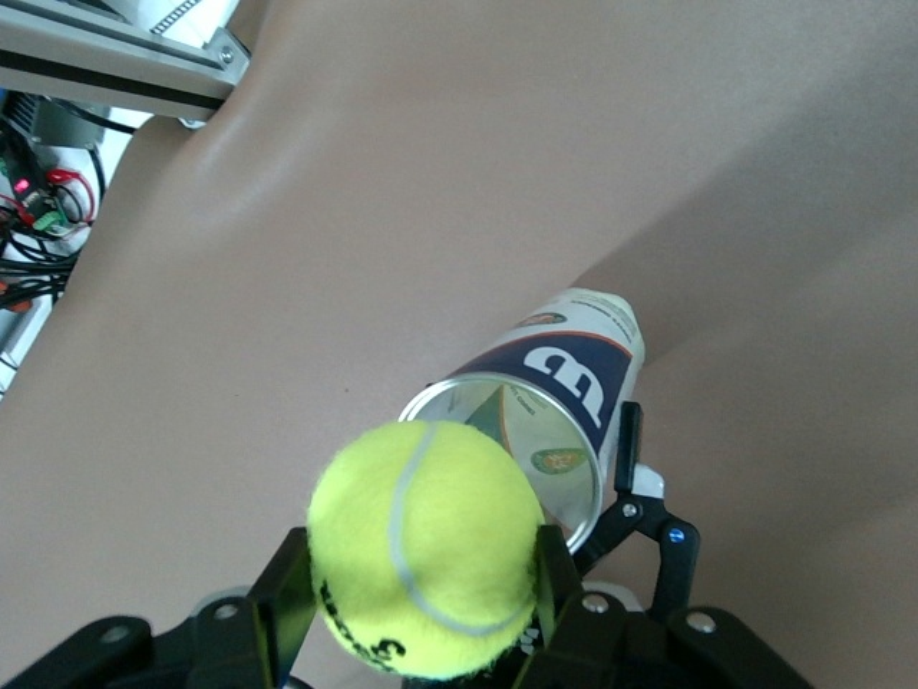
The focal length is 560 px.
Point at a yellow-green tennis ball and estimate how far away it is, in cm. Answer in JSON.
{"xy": [425, 516], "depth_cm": 13.2}
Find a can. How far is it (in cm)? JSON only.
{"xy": [547, 391], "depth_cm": 18.1}
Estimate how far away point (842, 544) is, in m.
0.351
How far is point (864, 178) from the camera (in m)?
0.303
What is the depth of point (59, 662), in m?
0.096
